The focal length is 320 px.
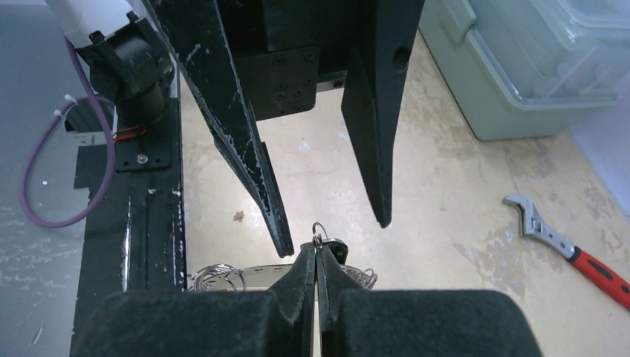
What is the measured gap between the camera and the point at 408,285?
0.426 m

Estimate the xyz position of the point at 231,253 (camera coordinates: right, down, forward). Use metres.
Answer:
(-0.114, 0.090, 0.408)

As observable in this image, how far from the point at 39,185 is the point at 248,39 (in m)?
0.432

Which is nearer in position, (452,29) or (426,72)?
(452,29)

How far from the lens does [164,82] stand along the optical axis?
0.498m

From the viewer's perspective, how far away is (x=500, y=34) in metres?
0.489

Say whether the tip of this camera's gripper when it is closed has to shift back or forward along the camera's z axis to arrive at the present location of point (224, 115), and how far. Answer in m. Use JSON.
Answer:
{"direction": "back", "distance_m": 0.027}

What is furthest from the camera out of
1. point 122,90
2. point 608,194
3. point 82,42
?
point 608,194

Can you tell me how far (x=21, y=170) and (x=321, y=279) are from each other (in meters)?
0.494

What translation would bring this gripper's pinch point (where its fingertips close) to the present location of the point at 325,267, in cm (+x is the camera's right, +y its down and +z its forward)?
(0.3, 0.2, -4.0)

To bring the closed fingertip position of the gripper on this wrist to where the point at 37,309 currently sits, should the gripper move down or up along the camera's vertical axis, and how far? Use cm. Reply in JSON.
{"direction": "down", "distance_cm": 10.9}

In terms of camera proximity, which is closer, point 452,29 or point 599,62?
point 599,62

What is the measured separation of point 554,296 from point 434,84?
0.409 metres

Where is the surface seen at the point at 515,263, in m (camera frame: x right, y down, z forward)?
(0.285, 0.118, 0.467)

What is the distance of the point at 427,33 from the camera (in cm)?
66.2

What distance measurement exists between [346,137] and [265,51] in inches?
15.82

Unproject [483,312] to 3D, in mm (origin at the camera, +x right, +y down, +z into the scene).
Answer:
(17, 13, 33)

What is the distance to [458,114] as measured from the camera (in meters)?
0.596

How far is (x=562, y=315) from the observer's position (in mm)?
441

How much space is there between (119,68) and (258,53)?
0.296m

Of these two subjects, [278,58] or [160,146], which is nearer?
[278,58]

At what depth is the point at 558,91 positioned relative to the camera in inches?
18.21

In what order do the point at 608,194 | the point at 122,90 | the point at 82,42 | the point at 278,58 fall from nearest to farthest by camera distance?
the point at 278,58, the point at 82,42, the point at 122,90, the point at 608,194

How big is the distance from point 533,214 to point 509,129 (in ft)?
0.477

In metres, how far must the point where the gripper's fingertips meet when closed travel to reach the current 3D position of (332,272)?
0.047

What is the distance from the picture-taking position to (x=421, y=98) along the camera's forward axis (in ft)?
1.969

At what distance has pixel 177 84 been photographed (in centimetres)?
51.9
